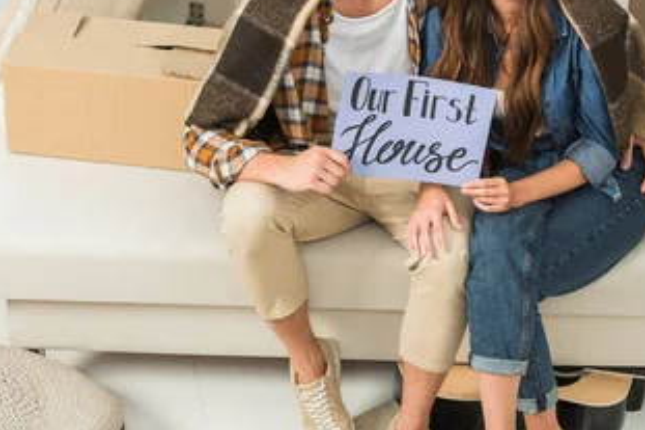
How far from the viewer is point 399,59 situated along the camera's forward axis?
2439 millimetres

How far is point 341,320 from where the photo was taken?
2.57 metres

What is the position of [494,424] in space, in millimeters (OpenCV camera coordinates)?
(233, 284, 2374)

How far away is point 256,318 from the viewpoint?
2.57 meters

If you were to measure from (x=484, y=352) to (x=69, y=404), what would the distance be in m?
0.58

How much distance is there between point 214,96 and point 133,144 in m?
0.27

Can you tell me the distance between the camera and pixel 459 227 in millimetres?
2379

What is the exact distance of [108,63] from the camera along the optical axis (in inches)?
103

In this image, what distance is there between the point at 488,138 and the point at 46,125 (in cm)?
68

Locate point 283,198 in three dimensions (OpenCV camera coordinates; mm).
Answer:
(-54, -23, 2410)

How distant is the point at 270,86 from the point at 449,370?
1.55ft

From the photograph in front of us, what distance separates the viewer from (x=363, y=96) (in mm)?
2343

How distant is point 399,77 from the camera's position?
2.34 m

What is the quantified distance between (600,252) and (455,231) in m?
0.22

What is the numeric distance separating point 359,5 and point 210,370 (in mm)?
639

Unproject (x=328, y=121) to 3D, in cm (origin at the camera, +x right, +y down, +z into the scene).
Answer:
(1, -13, 249)

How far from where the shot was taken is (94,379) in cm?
266

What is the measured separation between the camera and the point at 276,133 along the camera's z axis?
252 cm
